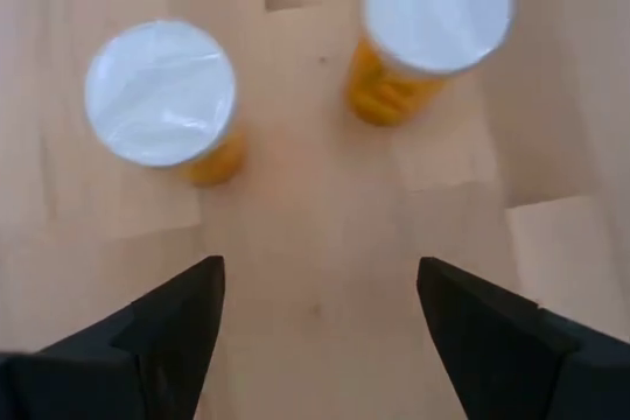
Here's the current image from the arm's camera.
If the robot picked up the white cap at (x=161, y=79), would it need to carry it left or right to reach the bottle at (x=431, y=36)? right
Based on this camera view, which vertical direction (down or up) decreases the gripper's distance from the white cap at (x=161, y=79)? up
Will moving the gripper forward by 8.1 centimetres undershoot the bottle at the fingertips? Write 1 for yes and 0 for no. 0
